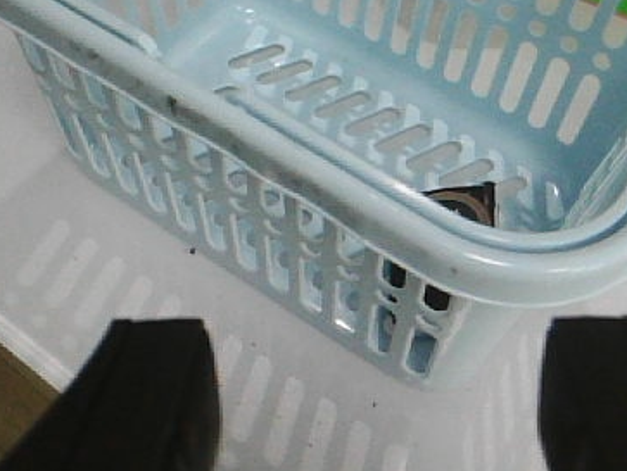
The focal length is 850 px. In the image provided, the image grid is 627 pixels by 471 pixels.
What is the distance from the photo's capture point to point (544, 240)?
0.843 feet

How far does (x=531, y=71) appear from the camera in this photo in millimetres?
451

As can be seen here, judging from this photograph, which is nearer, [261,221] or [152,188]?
[261,221]

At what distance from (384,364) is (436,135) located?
0.15 meters

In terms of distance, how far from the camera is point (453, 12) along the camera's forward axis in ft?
1.50

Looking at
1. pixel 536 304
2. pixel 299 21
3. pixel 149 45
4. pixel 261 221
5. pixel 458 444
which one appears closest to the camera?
pixel 536 304

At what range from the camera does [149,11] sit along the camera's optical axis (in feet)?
1.58

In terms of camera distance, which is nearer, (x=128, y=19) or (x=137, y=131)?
(x=137, y=131)

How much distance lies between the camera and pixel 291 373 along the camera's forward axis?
429 millimetres

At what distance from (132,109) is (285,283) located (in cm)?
11.1

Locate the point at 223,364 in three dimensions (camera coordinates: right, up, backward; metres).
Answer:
(-0.044, -0.063, -0.430)

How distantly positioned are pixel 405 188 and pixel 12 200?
0.28 meters

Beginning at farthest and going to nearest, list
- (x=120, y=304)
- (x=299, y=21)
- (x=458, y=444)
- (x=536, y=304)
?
(x=299, y=21) → (x=120, y=304) → (x=458, y=444) → (x=536, y=304)

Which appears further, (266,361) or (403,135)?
(403,135)

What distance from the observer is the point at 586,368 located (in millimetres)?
101

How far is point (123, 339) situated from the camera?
0.11 m

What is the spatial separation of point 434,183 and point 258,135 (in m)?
0.23

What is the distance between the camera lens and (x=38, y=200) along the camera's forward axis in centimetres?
47.4

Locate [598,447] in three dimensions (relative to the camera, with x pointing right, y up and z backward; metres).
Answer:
(0.029, -0.022, -0.089)

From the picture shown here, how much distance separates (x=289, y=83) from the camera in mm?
515

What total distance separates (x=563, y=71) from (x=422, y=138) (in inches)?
3.55

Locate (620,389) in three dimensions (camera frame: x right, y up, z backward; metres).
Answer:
(0.035, -0.017, -0.097)

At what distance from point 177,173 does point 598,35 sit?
216 millimetres
